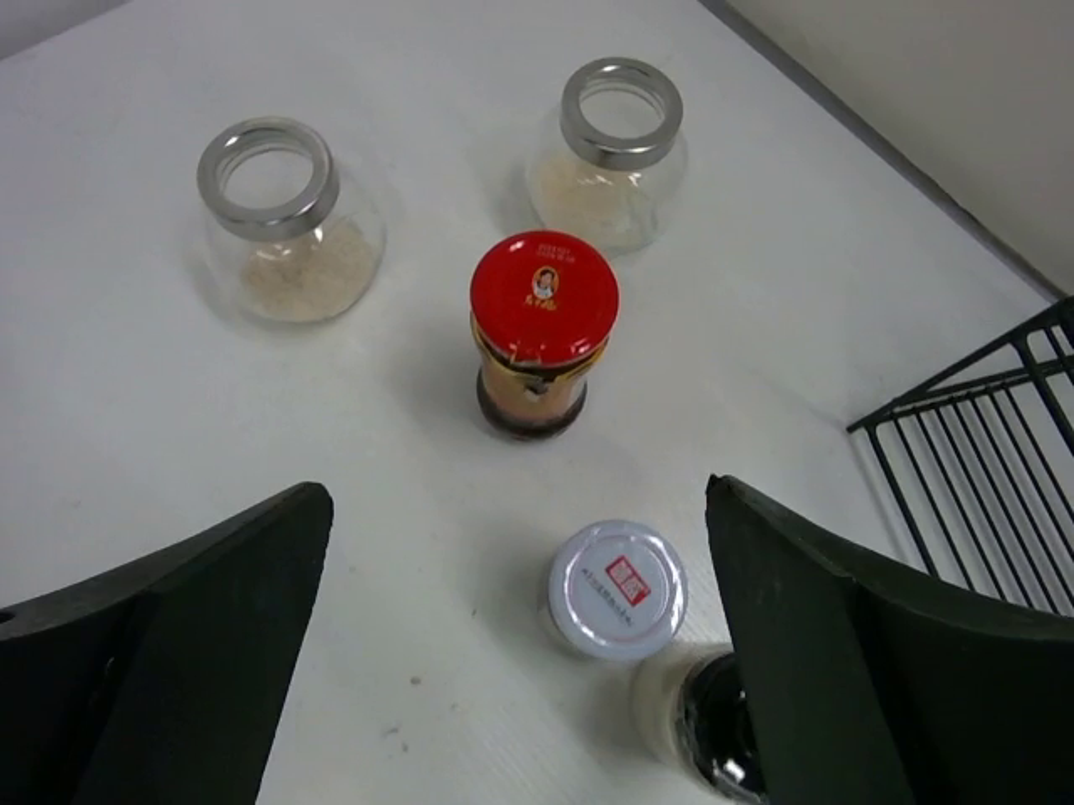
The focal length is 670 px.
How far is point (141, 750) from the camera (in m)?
0.078
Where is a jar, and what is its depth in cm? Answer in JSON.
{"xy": [296, 233], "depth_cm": 34.2}
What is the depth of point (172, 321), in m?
0.418
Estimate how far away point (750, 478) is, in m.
0.409
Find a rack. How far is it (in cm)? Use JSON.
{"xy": [975, 445], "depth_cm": 42.2}
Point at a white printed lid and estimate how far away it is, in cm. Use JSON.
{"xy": [616, 579], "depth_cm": 29.0}
